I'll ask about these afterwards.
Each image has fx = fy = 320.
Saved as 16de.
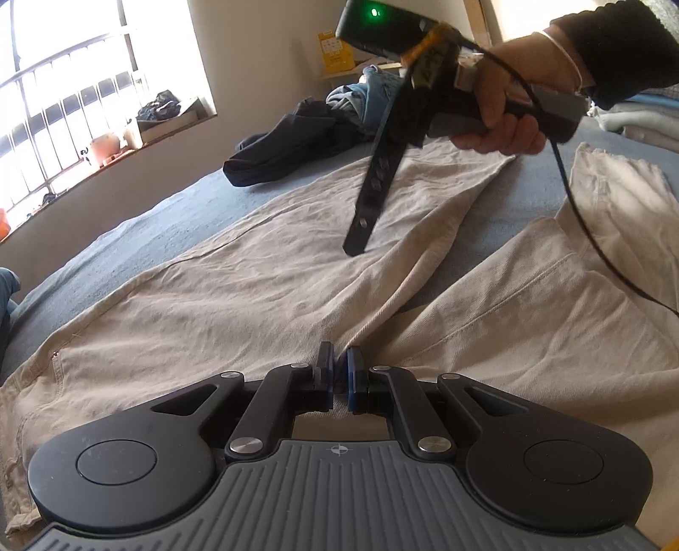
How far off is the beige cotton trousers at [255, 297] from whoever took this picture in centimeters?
Around 23.3 cm.
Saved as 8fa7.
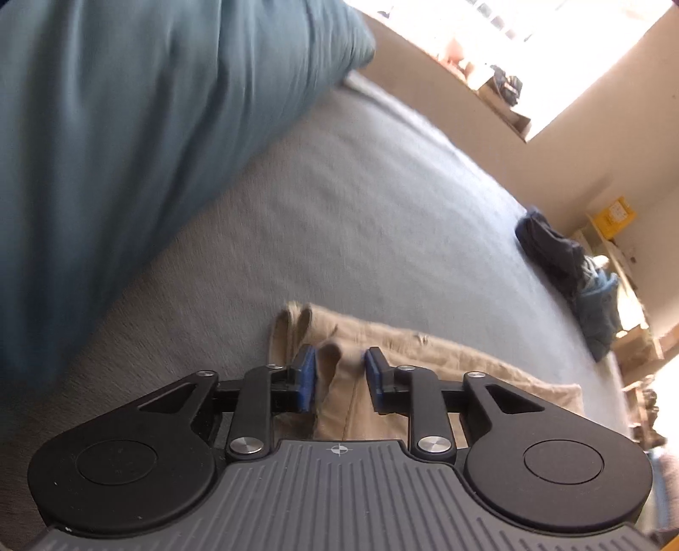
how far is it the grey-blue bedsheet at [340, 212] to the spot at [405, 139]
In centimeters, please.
Around 33.4 cm.
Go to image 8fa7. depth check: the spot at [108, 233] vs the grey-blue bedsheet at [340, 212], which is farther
The grey-blue bedsheet at [340, 212].
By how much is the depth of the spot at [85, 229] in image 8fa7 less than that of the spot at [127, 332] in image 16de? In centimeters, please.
15.1 cm.
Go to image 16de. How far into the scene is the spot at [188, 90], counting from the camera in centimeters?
Around 129.2 cm.
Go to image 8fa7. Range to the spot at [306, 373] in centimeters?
Around 10.6 cm.
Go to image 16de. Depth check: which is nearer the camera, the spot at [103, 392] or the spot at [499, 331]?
The spot at [499, 331].
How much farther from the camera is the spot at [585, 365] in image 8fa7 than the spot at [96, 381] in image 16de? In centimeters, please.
36.6 cm.
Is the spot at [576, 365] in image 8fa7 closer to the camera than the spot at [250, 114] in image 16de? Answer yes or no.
Yes.
